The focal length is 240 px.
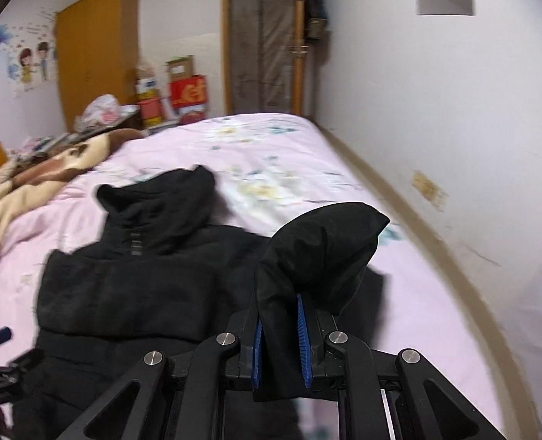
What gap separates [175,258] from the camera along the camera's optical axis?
1.244ft

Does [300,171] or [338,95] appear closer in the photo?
[300,171]

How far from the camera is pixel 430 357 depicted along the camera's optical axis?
0.732ft

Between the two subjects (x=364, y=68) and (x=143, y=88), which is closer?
(x=364, y=68)

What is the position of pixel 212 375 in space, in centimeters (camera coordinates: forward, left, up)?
(5.5, 1.7, -4.3)

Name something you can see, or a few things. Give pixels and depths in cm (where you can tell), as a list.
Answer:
- white wall [473,167]: 68.7 cm
- wooden wardrobe [95,51]

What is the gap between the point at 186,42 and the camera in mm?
1936

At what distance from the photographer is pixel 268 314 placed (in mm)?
88

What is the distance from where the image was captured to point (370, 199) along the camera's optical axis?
506mm

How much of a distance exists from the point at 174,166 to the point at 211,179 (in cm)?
36.1

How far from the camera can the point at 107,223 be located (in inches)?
17.97

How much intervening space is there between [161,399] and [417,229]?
135.4cm

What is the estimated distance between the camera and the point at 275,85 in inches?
105.99

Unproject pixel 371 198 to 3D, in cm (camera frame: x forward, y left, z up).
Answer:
(51.1, -23.0, 5.1)

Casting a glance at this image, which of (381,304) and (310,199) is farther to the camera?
(310,199)

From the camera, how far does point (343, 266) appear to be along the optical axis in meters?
0.111

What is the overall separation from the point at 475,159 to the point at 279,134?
2.649ft

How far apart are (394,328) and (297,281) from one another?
0.256 m
